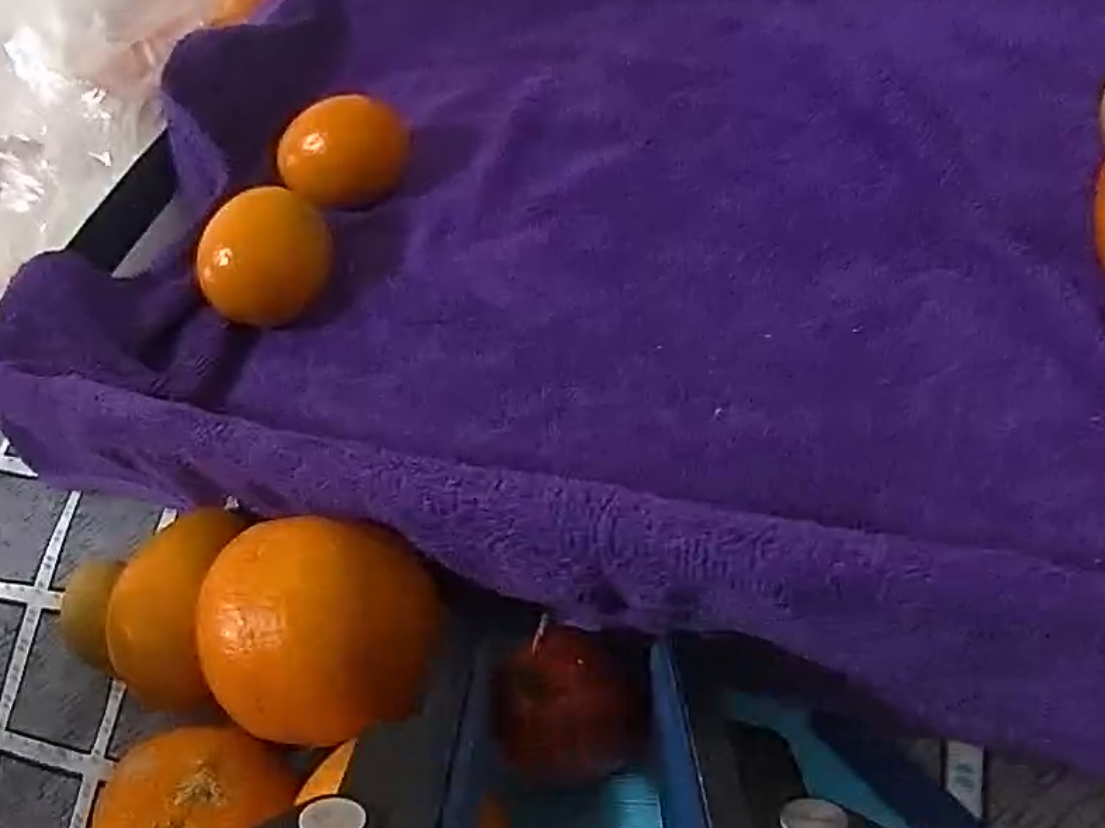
if the fingers only open to 0.04 m, is the red fruit at [567, 706] too wide for them? (yes/no) no
Looking at the picture, is the red fruit at [567, 706] down or up from the purple towel at [731, 307]? Just say which. down
Which way sideways should the purple towel at [731, 307] move so that it sits halfway across the photo horizontally? left
